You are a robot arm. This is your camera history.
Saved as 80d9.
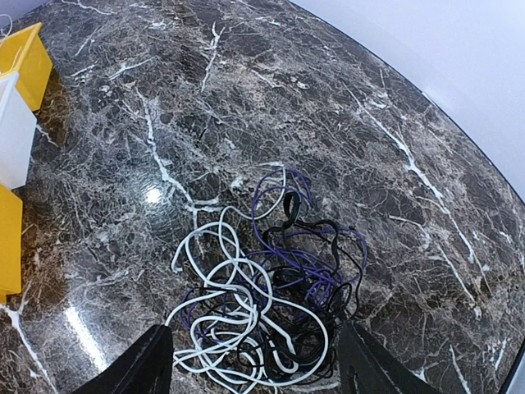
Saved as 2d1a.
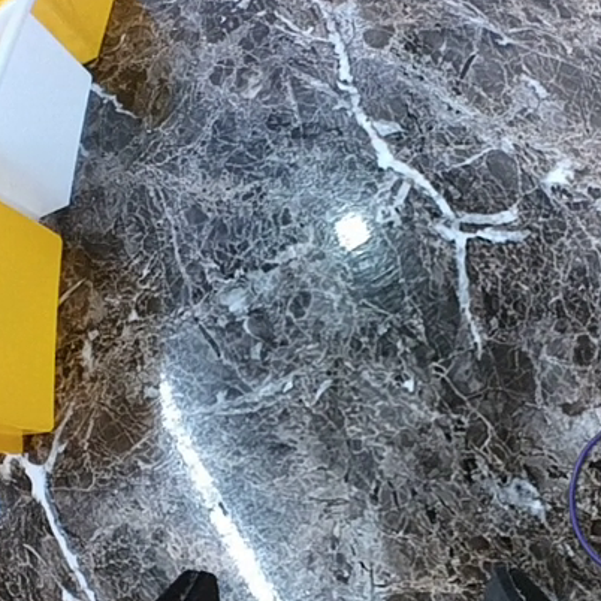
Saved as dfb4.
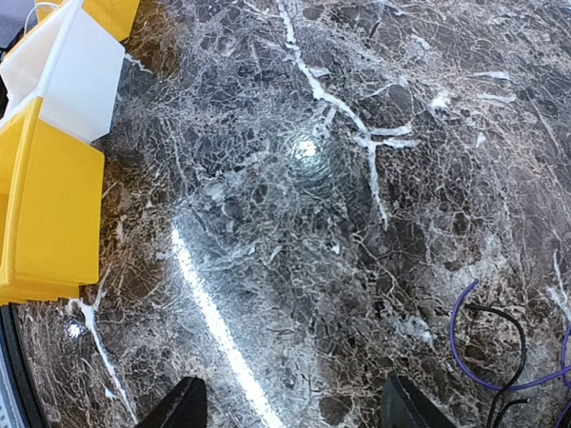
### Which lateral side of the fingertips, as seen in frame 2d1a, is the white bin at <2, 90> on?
left

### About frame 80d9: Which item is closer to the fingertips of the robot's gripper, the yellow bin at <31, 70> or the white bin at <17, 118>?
white bin

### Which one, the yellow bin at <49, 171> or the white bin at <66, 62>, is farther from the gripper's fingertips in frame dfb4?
white bin

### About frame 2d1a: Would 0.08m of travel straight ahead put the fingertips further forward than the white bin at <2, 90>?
no

